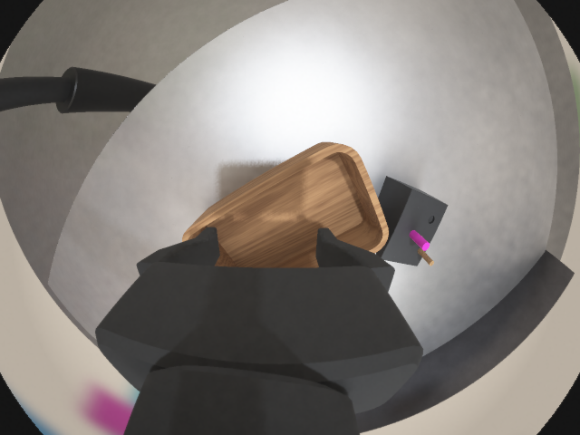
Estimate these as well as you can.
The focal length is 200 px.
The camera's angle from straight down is 23°.
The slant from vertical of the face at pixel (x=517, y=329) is 0°.
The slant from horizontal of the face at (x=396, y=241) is 0°.
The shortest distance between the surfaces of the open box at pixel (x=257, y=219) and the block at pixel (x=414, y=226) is 0.6 cm.
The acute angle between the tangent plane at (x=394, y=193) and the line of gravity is 0°.
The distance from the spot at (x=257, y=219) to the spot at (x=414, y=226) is 19.4 cm.
